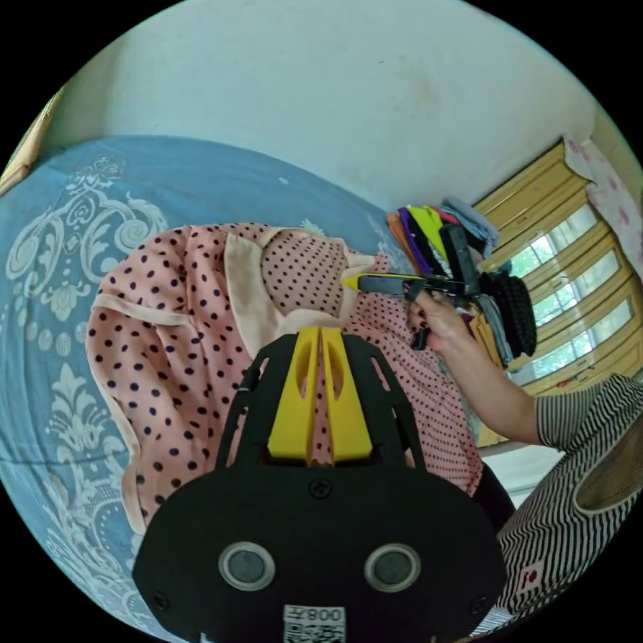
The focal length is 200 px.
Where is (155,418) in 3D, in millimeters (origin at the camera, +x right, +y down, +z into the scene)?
(-156, 87, 136)

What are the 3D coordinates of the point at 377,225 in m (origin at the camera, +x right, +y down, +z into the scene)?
(0.253, -0.440, 0.847)

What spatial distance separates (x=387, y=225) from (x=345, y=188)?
0.281 meters

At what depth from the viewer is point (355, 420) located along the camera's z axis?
0.228 feet

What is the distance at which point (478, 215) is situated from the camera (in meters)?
1.054

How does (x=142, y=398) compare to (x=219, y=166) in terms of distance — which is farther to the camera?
(x=219, y=166)

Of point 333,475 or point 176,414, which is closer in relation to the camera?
point 333,475

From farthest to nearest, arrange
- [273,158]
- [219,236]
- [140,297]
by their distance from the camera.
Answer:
[273,158] → [219,236] → [140,297]

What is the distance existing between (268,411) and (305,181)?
726 millimetres

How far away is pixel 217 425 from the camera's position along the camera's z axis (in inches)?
6.81

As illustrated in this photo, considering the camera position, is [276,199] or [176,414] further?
[276,199]

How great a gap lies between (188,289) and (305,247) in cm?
27.2

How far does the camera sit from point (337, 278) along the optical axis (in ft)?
1.424

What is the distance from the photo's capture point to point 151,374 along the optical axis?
141mm

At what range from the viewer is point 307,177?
62.0 cm

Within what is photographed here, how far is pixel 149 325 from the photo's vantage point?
0.169m

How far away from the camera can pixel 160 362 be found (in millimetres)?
162

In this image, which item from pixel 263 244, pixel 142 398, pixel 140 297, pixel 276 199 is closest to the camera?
pixel 142 398

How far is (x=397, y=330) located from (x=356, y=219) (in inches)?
18.25

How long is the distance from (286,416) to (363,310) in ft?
1.242

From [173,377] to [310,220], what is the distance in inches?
18.15

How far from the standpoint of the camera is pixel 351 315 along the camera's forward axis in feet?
1.303

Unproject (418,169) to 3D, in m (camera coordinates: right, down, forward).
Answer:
(0.531, -0.848, 0.866)
